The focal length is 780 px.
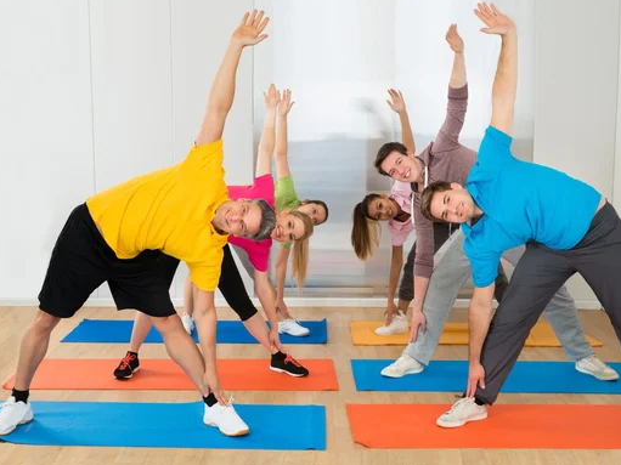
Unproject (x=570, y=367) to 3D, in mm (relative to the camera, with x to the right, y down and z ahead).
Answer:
(1310, 679, 3915)

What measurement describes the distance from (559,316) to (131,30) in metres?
3.26

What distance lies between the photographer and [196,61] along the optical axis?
5.16m

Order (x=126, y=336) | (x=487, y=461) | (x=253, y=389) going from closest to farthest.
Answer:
(x=487, y=461), (x=253, y=389), (x=126, y=336)

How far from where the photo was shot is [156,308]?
303 centimetres

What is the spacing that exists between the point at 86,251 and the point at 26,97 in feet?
8.50

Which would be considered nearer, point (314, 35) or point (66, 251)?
point (66, 251)

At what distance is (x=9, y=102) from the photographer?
5.14 m

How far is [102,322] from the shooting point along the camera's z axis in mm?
4834

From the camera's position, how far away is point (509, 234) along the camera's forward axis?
9.65ft

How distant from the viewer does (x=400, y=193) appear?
438 centimetres

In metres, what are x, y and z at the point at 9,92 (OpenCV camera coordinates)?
(-1.98, -0.92, 5.14)

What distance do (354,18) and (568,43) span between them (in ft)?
4.66

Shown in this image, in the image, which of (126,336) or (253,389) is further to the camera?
(126,336)

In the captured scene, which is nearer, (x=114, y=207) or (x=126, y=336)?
(x=114, y=207)

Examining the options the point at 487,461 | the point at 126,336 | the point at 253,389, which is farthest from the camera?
the point at 126,336

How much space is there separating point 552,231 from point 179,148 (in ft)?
9.72

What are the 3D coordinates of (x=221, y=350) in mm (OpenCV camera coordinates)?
(-484, 644, 4261)

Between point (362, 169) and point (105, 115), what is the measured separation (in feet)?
5.79

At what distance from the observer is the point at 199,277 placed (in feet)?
9.51

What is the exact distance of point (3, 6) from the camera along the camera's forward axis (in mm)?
5082

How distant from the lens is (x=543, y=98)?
5.17 m

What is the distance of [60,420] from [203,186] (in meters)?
1.16
